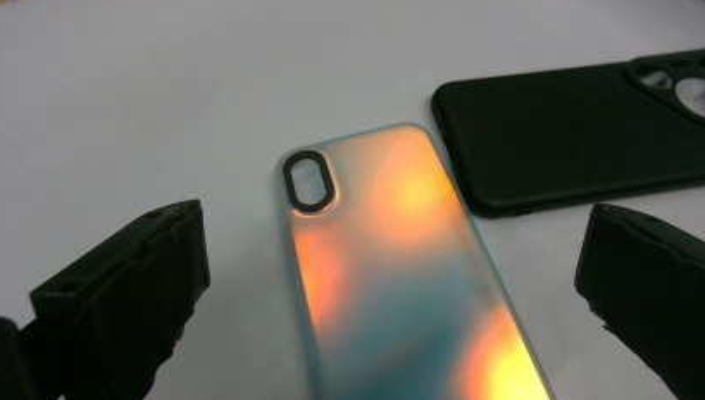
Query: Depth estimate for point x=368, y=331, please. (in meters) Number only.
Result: 0.136
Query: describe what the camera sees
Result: Two phone cases, one shiny orange and teal and one black, lie on a pale surface between dark gripper fingers.
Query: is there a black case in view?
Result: Yes, there's a black one at the upper right.
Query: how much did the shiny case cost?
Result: Can't tell from the photo.
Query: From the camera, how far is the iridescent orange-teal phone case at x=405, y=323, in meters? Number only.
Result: 0.137
